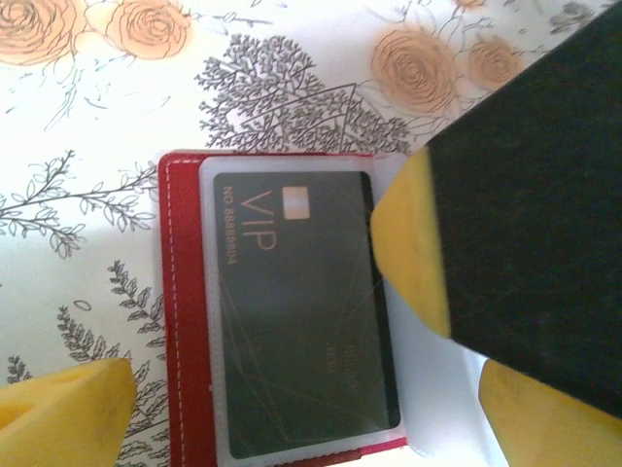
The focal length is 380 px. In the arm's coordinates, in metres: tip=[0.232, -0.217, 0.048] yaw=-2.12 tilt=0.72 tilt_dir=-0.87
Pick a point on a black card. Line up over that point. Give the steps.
Black card: at (292, 321)
Spot straight below the gripper: (301, 362)
Offset right in the picture: about -0.003 m
Offset up in the picture: about 0.012 m
Picture right, in the arm's axes = (cos(yaw), sin(yaw)) = (cos(-2.12), sin(-2.12)) = (-0.522, -0.853)
Picture up, in the arm's axes = (-sin(yaw), cos(yaw)) = (0.853, -0.522)
Move = offset right * picture right + offset up * picture up = -0.003 * (-0.522, -0.853) + 0.012 * (0.853, -0.522) = (0.012, -0.004) m
Target = tip + move = (0.232, -0.217) + (0.012, -0.004) = (0.244, -0.221) m
Distance to move = sqrt(0.012^2 + (-0.004)^2) = 0.013 m
Lined up before the move (within 0.02 m)? 0.013 < 0.02, so yes
